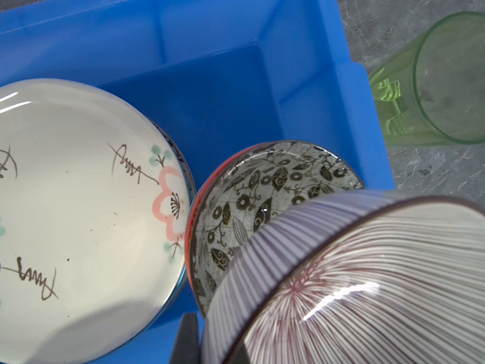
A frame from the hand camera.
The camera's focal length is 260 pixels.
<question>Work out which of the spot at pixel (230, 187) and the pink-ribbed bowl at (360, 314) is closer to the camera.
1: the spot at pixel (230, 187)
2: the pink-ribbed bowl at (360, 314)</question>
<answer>2: the pink-ribbed bowl at (360, 314)</answer>
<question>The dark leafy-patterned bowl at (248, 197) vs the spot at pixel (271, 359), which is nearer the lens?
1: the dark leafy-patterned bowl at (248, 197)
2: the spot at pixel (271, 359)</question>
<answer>2: the spot at pixel (271, 359)</answer>
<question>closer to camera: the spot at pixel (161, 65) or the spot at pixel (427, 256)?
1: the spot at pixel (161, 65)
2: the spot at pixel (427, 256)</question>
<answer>2: the spot at pixel (427, 256)</answer>
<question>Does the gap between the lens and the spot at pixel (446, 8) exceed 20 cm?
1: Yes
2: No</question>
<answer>1: Yes</answer>
